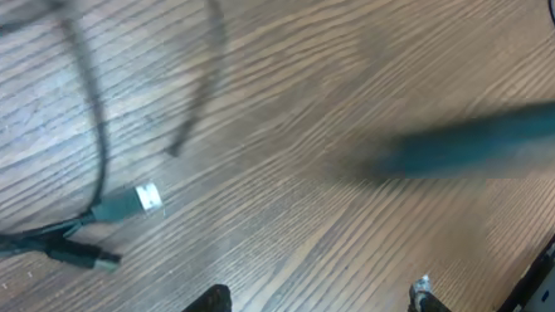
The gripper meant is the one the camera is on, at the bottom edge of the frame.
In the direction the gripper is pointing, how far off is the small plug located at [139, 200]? 6.4 in or so.
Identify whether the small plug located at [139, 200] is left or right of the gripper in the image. I'd say left.
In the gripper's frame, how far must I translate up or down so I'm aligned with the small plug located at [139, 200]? Move 2.8 in down.
